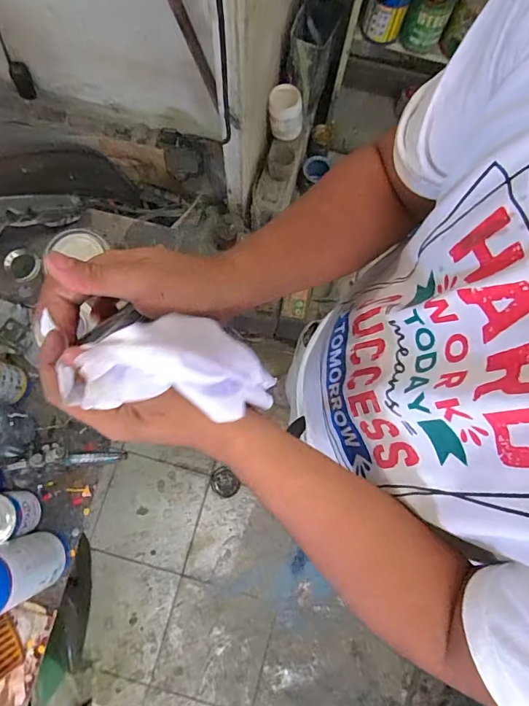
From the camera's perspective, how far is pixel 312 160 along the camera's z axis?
5.216 feet

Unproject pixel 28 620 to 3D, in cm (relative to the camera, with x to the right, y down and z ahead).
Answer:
(-36.2, 41.0, 66.6)

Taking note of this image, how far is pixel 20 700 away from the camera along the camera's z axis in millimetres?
643

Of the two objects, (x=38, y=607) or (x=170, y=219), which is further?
(x=170, y=219)

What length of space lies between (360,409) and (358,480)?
0.058 m

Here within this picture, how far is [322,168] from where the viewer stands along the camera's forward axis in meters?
1.633

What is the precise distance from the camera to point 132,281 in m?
0.266

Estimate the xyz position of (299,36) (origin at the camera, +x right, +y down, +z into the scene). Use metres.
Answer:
(0.105, -0.955, 1.310)

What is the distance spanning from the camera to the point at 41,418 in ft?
2.460

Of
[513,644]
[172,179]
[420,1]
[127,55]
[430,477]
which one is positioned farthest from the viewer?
[172,179]

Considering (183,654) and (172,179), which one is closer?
(183,654)

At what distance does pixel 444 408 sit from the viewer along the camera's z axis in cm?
27.1

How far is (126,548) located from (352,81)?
1789mm

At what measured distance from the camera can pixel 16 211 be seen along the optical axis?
0.707 m

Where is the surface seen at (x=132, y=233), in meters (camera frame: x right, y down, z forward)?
(-0.250, -0.226, 0.824)

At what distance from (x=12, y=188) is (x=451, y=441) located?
811mm

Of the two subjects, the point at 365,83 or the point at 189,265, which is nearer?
the point at 189,265

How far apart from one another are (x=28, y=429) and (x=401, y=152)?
63.4cm

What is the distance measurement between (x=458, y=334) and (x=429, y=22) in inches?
50.98

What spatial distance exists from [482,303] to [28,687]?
2.694 ft

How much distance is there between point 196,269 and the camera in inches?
11.65

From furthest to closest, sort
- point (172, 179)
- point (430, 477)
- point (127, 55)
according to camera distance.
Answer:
1. point (172, 179)
2. point (127, 55)
3. point (430, 477)

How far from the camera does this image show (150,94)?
4.574 ft
